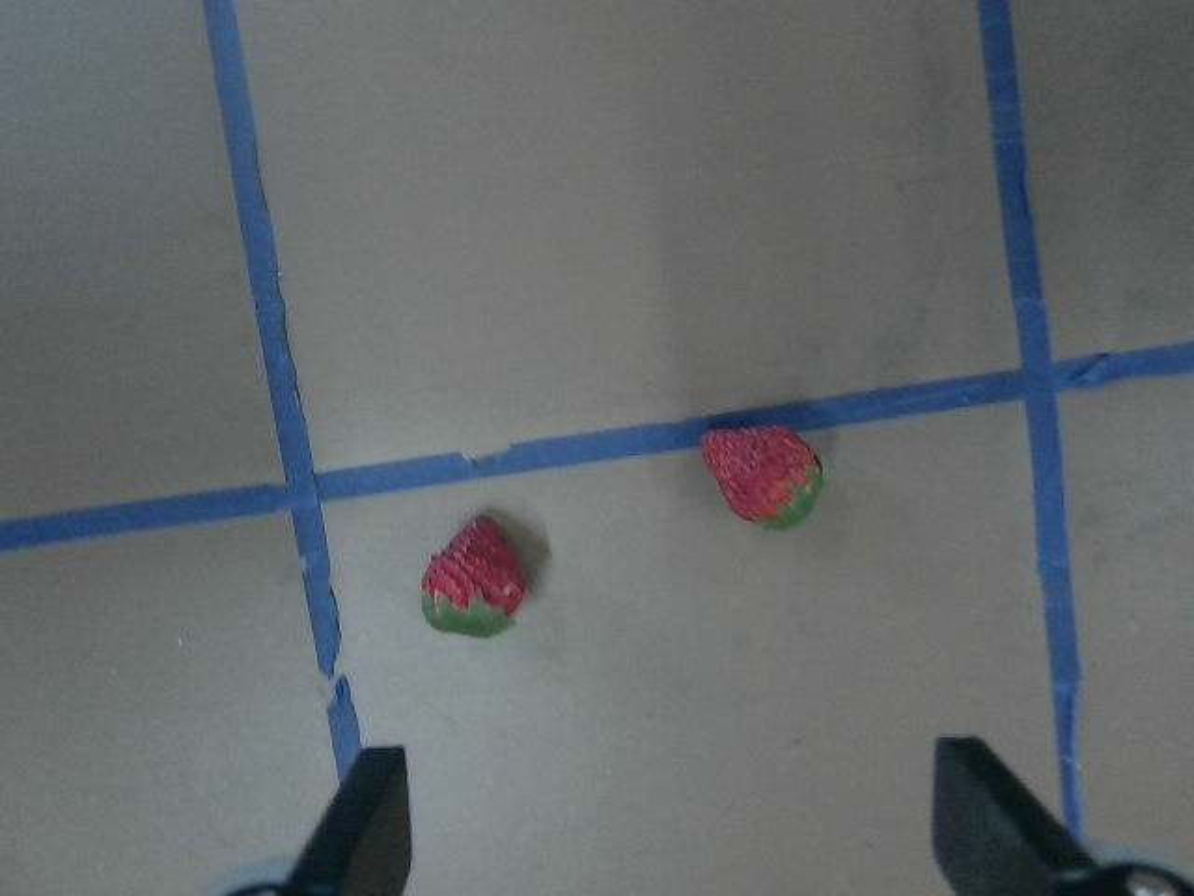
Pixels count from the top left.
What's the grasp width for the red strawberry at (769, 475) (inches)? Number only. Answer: 1.1
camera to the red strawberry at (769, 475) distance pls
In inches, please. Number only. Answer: 10.1
